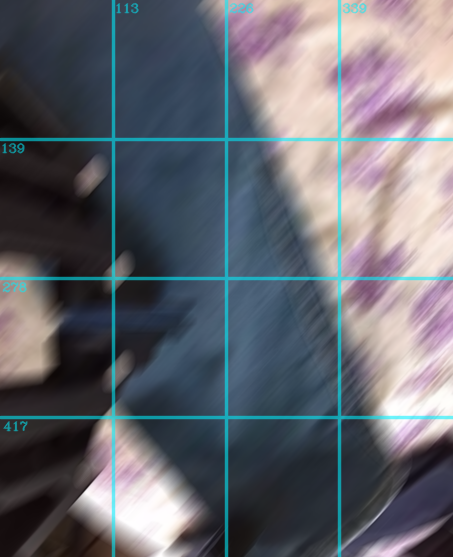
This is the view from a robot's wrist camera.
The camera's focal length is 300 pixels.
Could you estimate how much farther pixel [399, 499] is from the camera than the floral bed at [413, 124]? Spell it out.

Three inches.

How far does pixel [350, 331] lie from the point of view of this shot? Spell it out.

Seven inches.

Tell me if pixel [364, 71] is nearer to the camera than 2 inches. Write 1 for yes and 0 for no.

0

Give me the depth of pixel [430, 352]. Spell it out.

Seven inches.

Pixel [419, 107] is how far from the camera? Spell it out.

Six inches.

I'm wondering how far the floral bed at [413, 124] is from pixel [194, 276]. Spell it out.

Six inches.

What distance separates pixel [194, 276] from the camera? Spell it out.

Five inches.

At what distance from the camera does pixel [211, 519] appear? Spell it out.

Five inches.

